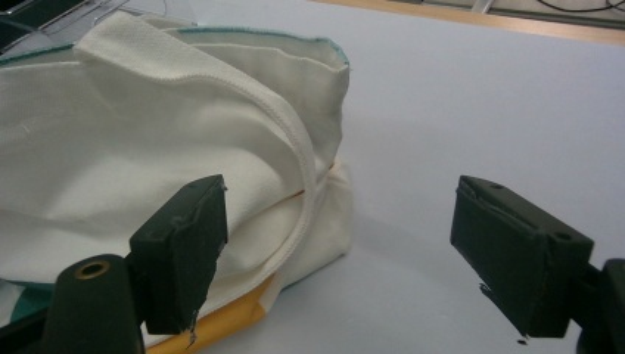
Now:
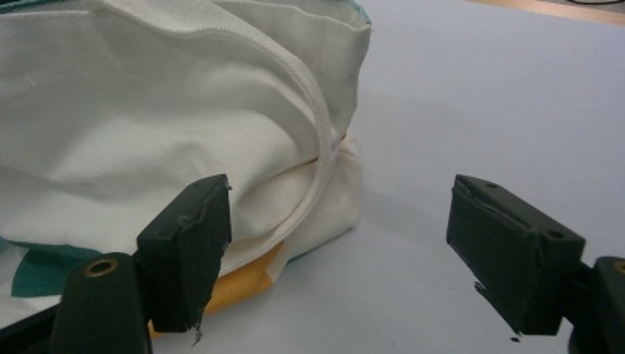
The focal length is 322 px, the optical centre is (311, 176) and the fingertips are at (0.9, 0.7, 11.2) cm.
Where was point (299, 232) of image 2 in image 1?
[291, 261]
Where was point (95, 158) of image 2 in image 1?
[89, 197]
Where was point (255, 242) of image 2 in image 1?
[245, 277]
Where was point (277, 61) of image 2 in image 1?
[260, 103]
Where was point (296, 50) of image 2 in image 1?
[280, 89]
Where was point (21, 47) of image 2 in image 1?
[16, 98]
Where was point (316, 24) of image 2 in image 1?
[297, 65]
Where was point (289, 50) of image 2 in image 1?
[273, 90]
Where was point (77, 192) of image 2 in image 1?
[72, 229]
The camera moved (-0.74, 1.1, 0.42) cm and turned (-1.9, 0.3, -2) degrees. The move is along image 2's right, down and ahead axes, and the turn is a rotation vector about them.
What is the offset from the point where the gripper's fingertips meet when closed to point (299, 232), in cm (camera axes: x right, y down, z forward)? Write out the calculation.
Match in image 1: (291, 261)
Lens distortion: small
Corrected for the turn = (291, 261) rotated by (1.9, -0.3, 2) degrees = (287, 249)
Parallax in y = 249 − 232 = 17 px
Pixels from centre = 249 − 176 = 73 px
Depth = (focal length × move down − pixels from centre × move ahead) ÷ parallax = (322 × 1.1 − 73 × 0.42) ÷ 17 = (354.2 − 30.66) ÷ 17 = 323.54 ÷ 17 = 19.0 cm
Right of the camera = (x − centre x) × depth ÷ focal length = (299 − 311) × 19.0 ÷ 322 = -0.7 cm
Down from the camera = (y − centre y) × depth ÷ focal length = (232 − 176) × 19.0 ÷ 322 = 3.3 cm
From the fingertips = (right, down, depth) − fingertips = (-0.7, 3.3, 19.0) − (0.9, 0.7, 11.2) = (-1.6, 2.6, 7.8) cm
If I closed now, would that point be between the fingertips? no
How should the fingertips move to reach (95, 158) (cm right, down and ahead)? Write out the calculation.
Match in image 1: (89, 197)
Lens distortion: small
Corrected for the turn = (89, 197) rotated by (1.9, -0.3, 2) degrees = (86, 179)
Parallax in y = 179 − 158 = 21 px
Pixels from centre = 179 − 176 = 3 px
Depth = (focal length × move down − pixels from centre × move ahead) ÷ parallax = (322 × 1.1 − 3 × 0.42) ÷ 21 = (354.2 − 1.26) ÷ 21 = 352.94 ÷ 21 = 16.8 cm
Right of the camera ≈ -11.5 cm
Down from the camera ≈ -0.9 cm
From the fingertips = (right, down, depth) − fingertips = (-11.5, -0.9, 16.8) − (0.9, 0.7, 11.2) = (-12.4, -1.6, 5.6) cm
If I closed now, would that point be between the fingertips? no
